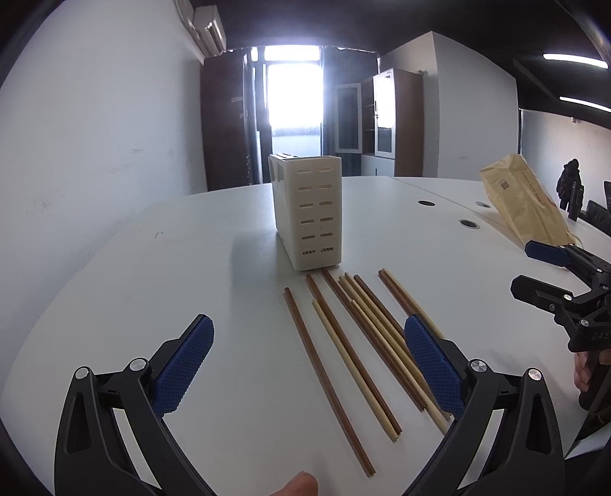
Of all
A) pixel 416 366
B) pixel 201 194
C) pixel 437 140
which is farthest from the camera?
pixel 437 140

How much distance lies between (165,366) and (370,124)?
317.6 cm

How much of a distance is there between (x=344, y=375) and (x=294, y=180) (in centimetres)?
23.2

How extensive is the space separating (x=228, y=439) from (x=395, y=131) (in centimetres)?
265.1

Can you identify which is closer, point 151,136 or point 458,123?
point 151,136

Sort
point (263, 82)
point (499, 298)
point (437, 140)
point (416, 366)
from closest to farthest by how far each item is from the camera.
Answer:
point (416, 366) → point (499, 298) → point (437, 140) → point (263, 82)

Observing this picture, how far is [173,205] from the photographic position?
0.815 m

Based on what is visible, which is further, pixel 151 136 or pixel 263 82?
pixel 263 82

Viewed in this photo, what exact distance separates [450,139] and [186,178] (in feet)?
8.434

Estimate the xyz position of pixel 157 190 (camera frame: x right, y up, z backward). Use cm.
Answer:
(-83.8, 33.9, -105.8)

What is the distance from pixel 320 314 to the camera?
27.4 cm

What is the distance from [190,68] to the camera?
134.5 centimetres

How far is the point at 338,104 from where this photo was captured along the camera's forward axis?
2785mm

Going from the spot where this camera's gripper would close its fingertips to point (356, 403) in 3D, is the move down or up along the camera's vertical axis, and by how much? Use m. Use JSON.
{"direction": "down", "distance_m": 0.096}

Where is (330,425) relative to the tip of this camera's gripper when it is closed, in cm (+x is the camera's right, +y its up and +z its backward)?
(1.7, -10.7, -2.2)

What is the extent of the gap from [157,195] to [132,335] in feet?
3.620

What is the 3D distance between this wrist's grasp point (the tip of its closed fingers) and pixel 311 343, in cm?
12.2

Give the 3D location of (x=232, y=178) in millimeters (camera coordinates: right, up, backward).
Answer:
(-793, 751, -2236)

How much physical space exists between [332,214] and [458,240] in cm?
32.3

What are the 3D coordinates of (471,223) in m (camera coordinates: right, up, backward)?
(0.446, 0.079, -0.536)

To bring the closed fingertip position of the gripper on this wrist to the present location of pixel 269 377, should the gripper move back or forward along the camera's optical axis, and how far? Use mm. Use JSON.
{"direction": "forward", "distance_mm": 67}

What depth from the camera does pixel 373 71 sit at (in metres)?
2.607

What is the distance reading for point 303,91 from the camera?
2.834 meters

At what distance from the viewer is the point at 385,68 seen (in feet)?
8.107

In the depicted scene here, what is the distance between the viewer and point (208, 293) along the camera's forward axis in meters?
0.317

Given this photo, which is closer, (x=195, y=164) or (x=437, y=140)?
(x=195, y=164)

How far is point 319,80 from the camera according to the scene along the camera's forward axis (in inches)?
106.46
